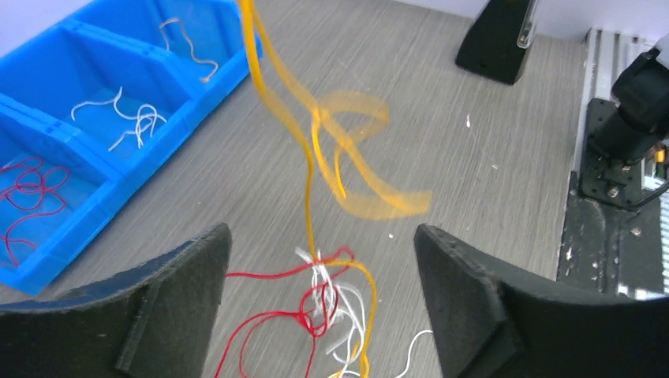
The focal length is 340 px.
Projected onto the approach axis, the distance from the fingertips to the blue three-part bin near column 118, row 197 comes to 0.18m.
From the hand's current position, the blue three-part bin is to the left.
